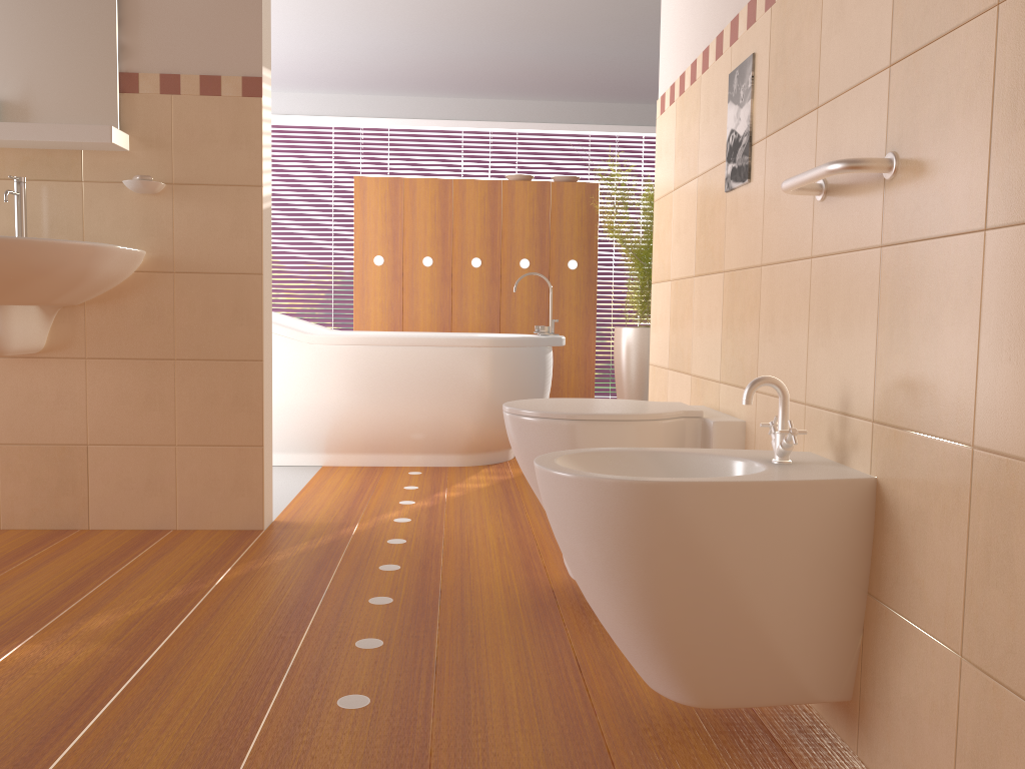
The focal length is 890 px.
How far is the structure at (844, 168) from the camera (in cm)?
144.1
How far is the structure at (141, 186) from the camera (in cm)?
265.0
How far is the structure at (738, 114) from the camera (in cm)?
202.8
